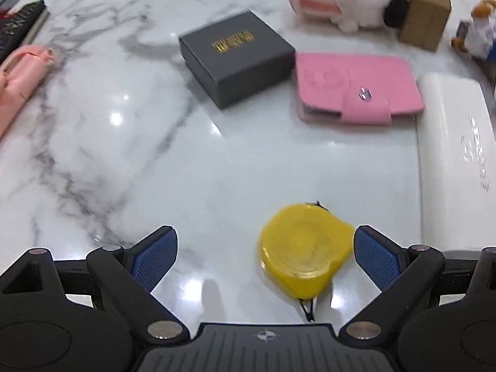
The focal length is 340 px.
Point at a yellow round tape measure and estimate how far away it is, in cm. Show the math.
Location: (305, 243)
Edge pixels: (268, 221), (336, 272)
Apparent size = √((336 - 268)² + (272 - 221)²) = 85 px
Actual size ≈ 4.8 cm
Depth = focal length × actual size / apparent size = 340 × 4.8 / 85 = 19.2 cm
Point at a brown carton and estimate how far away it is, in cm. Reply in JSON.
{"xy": [429, 12], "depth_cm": 28.0}
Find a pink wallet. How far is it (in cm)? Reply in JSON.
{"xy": [341, 88], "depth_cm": 25.0}
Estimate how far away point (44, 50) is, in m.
0.285
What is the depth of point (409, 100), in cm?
24.4
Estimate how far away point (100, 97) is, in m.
0.277
